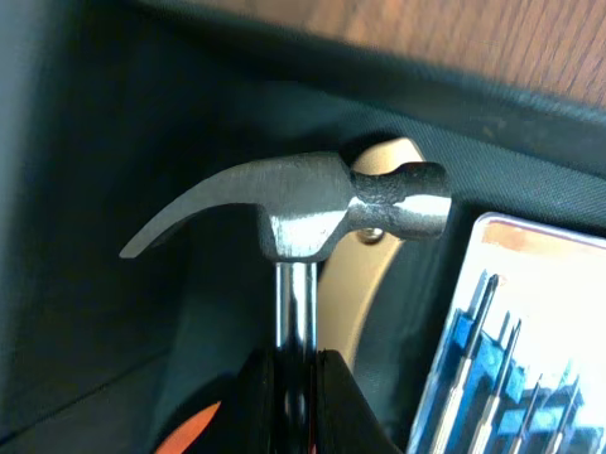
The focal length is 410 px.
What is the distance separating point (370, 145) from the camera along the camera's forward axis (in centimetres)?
14.0

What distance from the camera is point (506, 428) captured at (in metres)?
0.132

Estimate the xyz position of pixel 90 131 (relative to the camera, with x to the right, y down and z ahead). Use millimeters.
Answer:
(-54, -24, 104)

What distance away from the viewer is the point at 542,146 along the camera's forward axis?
105 mm

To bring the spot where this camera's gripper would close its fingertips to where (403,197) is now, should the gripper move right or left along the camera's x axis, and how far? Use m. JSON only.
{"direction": "right", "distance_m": 0.022}

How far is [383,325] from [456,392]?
0.032 metres

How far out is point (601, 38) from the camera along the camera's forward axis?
118 millimetres

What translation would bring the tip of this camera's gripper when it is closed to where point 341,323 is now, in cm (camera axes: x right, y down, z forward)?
(1.5, 0.1, 5.2)

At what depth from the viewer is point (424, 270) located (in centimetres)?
13.9

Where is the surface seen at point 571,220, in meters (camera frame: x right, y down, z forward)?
(0.081, -0.002, 0.123)

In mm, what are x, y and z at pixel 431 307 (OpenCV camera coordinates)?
(43, 27, 139)

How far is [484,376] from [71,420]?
135mm

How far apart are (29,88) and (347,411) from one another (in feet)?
0.306

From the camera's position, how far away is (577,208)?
12.2cm

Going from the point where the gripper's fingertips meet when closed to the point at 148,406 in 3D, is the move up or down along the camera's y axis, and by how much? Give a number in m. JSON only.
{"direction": "down", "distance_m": 0.041}

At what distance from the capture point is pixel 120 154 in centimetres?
11.4

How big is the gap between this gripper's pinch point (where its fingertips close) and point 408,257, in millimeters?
63

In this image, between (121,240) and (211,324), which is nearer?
(121,240)

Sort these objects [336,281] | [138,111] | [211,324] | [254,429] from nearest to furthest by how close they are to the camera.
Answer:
[254,429] < [138,111] < [336,281] < [211,324]

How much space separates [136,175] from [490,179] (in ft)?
0.359

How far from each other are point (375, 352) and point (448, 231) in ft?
0.165

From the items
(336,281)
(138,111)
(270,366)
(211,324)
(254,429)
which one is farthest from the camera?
(211,324)

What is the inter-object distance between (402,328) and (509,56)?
0.312 ft

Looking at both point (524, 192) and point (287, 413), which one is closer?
point (287, 413)

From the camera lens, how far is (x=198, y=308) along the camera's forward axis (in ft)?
0.551

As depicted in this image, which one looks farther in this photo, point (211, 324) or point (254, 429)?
point (211, 324)

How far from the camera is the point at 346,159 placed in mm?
144
